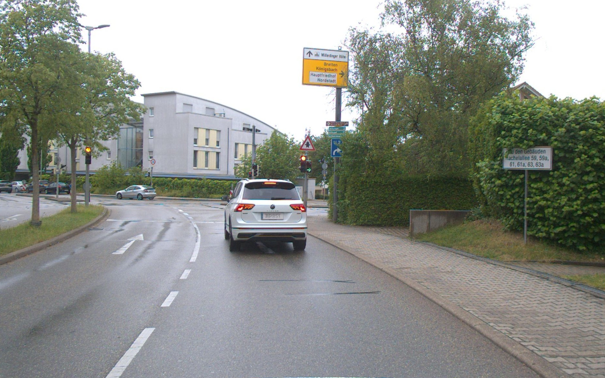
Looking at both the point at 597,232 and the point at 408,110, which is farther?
the point at 408,110

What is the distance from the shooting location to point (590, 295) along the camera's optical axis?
6948mm

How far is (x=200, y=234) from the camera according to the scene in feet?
54.3

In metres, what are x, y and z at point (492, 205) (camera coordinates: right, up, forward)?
(4.69, -0.40, 12.82)

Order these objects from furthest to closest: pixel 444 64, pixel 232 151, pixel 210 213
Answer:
pixel 232 151, pixel 210 213, pixel 444 64

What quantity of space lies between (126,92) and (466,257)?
17.4m

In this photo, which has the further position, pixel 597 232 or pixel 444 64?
pixel 444 64

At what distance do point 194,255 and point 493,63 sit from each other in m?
11.8

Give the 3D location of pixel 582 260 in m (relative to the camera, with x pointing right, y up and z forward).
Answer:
(5.29, -1.29, 9.83)

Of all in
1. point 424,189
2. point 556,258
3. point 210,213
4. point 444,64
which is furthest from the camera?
point 210,213

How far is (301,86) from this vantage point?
21991 millimetres

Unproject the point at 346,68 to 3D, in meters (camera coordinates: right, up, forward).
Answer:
(1.85, 4.86, 22.12)

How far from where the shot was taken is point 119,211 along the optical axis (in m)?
27.3

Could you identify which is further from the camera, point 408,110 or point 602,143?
point 408,110

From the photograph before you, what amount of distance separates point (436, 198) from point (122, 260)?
12.2 m

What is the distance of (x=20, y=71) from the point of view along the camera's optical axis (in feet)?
43.3

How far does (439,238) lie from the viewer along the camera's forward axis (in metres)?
13.2

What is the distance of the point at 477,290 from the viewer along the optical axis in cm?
759

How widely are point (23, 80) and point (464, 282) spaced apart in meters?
11.1

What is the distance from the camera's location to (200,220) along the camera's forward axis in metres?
23.3

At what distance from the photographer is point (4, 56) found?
45.1ft

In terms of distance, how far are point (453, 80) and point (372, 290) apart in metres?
13.4

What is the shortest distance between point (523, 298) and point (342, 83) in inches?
639
